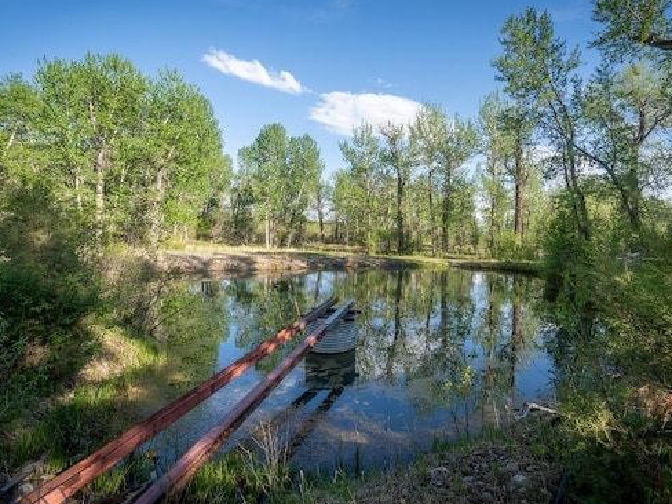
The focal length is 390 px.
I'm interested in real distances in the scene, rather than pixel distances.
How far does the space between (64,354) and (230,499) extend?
4.84 m

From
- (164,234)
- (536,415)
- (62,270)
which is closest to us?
(536,415)

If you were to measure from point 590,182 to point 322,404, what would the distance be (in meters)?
15.5

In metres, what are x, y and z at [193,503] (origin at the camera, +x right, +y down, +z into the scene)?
(-1.64, 2.90, 4.64)

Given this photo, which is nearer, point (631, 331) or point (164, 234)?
point (631, 331)

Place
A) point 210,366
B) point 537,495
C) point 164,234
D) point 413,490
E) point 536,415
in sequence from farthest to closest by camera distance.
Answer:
point 164,234 → point 210,366 → point 536,415 → point 413,490 → point 537,495

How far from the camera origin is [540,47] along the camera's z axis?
18.2 metres

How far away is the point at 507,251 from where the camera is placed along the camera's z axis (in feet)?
130

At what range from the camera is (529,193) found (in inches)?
2290

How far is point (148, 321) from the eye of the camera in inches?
462

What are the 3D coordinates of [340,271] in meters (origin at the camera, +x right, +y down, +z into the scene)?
(0.53, 1.90, 37.89)

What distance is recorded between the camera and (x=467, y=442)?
5.96 meters

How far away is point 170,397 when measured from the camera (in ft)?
27.2

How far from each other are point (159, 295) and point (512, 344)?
1117cm

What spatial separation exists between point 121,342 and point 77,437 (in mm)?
4002

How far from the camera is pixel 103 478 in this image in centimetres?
482

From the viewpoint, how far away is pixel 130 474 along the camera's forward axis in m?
5.32

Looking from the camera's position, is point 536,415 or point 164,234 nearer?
point 536,415

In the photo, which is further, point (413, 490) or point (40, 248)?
point (40, 248)

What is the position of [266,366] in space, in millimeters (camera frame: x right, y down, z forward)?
(-1787, 2975, 10276)

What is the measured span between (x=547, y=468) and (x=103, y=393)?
24.6 ft

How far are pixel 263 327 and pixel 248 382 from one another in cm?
543

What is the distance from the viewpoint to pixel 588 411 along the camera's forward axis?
333 centimetres
